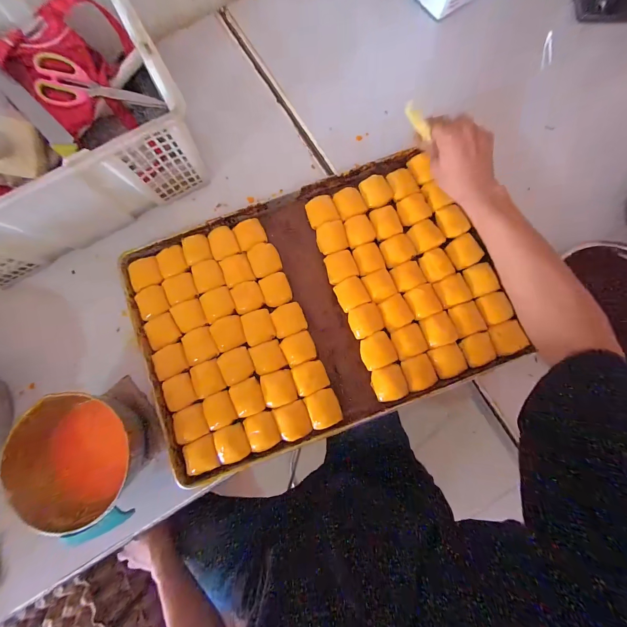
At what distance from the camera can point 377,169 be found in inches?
20.02

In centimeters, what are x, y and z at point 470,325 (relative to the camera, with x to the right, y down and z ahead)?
(25.4, 1.9, 46.4)

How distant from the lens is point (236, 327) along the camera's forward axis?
478 mm

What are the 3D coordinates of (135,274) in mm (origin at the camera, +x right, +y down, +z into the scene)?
(-308, -67, 495)

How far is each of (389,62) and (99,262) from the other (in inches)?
31.77

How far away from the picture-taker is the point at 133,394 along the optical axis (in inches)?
18.58

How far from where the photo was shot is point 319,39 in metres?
0.699

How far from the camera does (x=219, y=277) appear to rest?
1.622 ft

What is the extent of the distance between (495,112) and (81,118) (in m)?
1.073

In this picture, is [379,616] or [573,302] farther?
[379,616]

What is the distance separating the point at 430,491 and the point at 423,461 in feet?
2.063

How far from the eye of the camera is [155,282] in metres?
0.494

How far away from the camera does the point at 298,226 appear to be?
1.679 ft

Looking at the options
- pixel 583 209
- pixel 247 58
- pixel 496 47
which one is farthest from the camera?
pixel 496 47

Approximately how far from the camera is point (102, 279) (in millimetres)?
558

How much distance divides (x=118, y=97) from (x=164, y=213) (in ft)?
0.711

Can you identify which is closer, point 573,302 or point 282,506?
point 573,302

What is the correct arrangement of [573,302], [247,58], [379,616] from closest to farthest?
[573,302] < [379,616] < [247,58]

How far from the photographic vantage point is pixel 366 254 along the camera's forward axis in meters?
0.490

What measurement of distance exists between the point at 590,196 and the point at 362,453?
0.827 meters

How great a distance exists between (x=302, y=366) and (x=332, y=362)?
0.170 ft

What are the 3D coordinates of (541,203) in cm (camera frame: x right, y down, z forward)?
(65.4, -31.6, 82.1)

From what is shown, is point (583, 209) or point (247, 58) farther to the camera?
point (583, 209)
